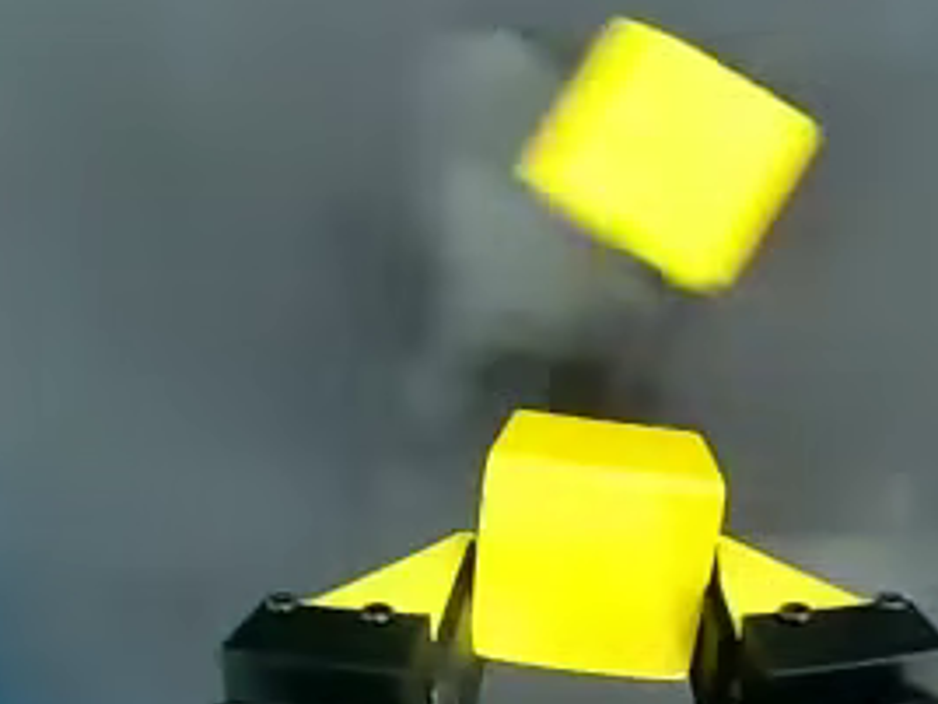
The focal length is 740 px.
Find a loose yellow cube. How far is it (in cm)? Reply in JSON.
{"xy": [666, 152], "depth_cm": 10.7}
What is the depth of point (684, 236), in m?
0.106
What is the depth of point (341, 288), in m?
0.141
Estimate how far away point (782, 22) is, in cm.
13.7
